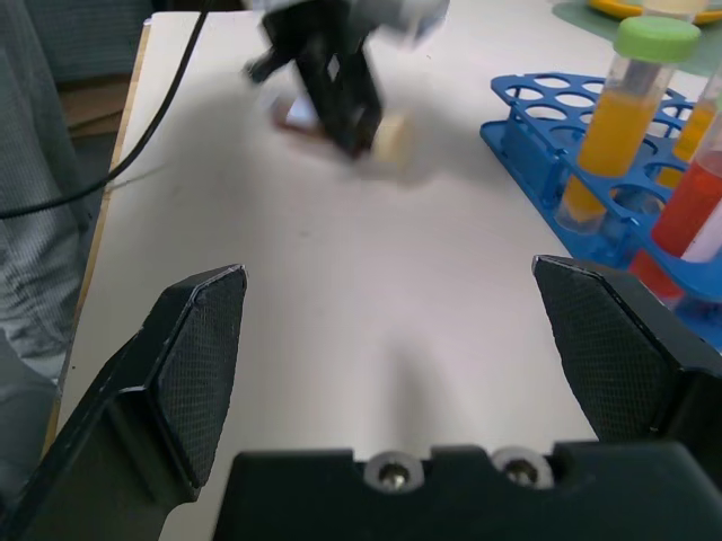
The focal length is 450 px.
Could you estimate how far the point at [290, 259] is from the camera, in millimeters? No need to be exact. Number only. 245
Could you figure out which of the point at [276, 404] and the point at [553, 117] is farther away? point at [553, 117]
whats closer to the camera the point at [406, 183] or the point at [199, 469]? point at [199, 469]
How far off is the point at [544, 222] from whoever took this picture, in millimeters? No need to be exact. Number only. 275
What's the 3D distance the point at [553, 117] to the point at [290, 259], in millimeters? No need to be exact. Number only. 241
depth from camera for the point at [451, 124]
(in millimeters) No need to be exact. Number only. 368
